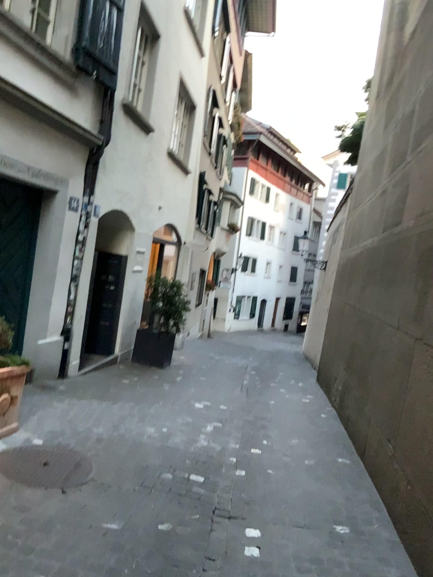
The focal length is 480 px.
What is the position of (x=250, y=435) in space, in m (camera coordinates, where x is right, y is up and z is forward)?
(0.36, -1.57, 4.97)

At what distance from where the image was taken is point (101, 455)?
3.77m

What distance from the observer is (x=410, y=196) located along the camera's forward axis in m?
4.57

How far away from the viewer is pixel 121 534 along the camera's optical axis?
2674mm

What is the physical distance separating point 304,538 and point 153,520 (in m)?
0.93

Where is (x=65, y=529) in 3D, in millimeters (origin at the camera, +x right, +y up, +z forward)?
(-812, -1337, 2613)

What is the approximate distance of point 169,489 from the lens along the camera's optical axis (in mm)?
3383

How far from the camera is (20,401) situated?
4750mm

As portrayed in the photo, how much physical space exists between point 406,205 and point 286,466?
2.69 m

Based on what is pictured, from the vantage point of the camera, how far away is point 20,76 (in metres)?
4.33

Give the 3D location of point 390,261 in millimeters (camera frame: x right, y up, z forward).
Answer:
(1770, 211, 4910)

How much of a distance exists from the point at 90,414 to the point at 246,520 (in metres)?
2.16

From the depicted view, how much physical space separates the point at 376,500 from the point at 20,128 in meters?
4.53

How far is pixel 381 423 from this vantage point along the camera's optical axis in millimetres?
4074

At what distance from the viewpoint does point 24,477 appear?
314cm

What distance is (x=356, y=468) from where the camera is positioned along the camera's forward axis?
4.34 meters
